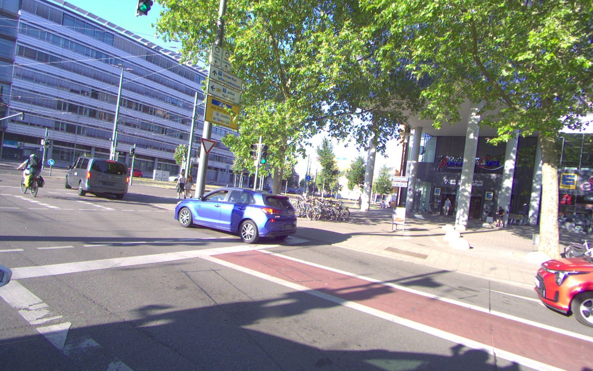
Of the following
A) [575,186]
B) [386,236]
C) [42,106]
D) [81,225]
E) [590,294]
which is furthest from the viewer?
[42,106]

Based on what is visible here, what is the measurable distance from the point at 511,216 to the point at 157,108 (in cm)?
6295

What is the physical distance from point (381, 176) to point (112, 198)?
45199 mm

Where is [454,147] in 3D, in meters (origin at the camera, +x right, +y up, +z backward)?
(20.19, 5.76, -39.36)

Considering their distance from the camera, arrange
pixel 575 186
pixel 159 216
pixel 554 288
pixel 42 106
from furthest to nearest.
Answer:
1. pixel 42 106
2. pixel 575 186
3. pixel 159 216
4. pixel 554 288

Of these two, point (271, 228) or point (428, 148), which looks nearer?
point (271, 228)

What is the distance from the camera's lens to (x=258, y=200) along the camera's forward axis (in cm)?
855

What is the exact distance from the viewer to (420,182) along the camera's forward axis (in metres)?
39.7

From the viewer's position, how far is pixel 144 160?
62.9 meters

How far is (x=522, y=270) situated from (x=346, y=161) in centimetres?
4102

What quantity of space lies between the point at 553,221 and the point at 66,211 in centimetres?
1679

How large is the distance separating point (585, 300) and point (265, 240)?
23.5ft

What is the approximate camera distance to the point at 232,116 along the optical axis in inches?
611

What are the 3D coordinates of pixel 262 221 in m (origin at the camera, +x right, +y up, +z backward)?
(-0.94, -0.73, -8.21)

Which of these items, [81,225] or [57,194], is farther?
[57,194]

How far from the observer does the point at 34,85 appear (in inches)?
1865

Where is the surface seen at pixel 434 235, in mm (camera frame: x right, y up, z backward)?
(7529, -2202, -16799)

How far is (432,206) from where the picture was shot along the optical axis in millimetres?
34638

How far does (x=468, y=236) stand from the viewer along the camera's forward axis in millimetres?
18355

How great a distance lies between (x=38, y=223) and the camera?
7400mm

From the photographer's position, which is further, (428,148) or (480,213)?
(428,148)

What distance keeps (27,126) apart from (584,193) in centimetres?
7312

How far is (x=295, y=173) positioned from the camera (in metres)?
51.7
